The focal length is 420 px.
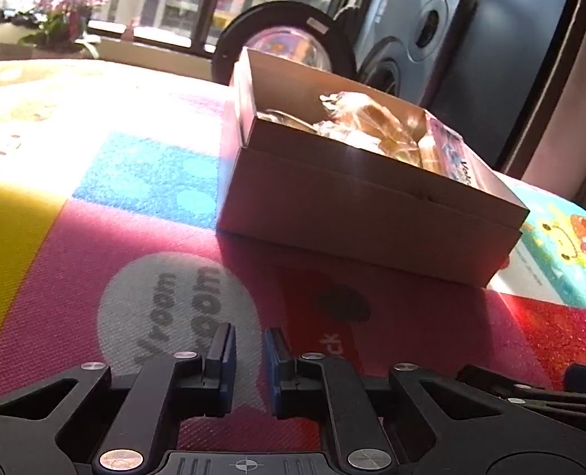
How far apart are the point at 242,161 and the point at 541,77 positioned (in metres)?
0.629

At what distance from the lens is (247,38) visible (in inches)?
52.76

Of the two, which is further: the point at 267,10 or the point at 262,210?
the point at 267,10

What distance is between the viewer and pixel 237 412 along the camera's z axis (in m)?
0.132

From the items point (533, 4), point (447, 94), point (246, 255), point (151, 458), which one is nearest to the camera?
point (151, 458)

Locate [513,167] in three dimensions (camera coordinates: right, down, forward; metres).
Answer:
(0.382, -0.120, 0.650)

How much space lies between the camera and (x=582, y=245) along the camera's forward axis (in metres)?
0.444

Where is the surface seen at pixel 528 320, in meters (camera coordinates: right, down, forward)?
(0.171, 0.058, 0.266)

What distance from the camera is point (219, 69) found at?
4.551 ft

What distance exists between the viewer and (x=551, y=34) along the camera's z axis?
0.538 m

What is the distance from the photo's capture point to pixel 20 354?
11.0 centimetres

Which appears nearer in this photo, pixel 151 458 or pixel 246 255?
pixel 151 458

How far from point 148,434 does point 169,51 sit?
227.2cm

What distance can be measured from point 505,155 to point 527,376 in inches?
21.77

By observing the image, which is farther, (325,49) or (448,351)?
(325,49)

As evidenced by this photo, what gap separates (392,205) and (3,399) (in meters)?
0.198

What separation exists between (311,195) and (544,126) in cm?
57.8

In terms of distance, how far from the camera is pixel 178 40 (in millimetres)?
2093

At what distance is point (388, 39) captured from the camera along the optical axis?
1.186m

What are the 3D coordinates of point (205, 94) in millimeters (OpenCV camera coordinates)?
(-81, -137, 381)

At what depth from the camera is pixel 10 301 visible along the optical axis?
12.3 cm

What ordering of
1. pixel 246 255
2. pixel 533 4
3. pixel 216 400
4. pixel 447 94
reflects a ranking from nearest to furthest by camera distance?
pixel 216 400
pixel 246 255
pixel 533 4
pixel 447 94

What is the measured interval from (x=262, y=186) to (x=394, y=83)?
104.3 cm
